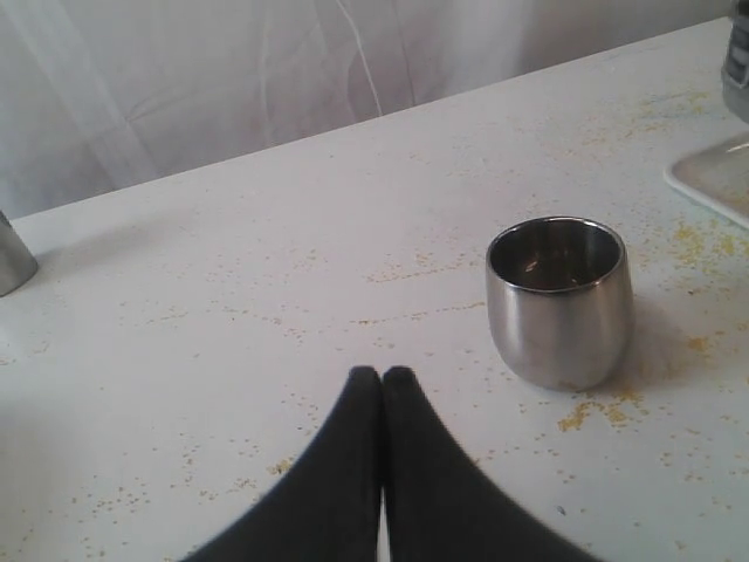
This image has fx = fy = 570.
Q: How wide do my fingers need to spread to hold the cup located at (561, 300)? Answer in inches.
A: 2.8 inches
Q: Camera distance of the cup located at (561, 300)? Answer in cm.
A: 27.2 centimeters
